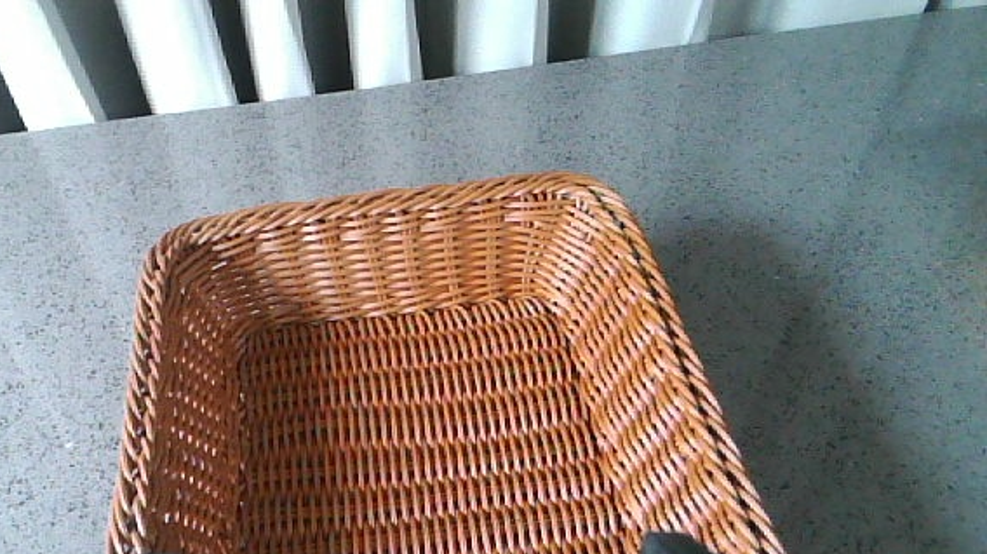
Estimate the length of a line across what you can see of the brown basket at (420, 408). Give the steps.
Actual size ~ 24.5 cm
Opposite edges: (114, 504), (759, 504)
Size in pixels = 759 - 114 = 645 px
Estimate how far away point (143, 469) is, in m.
0.34
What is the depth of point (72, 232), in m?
0.54
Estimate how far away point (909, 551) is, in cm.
37.8
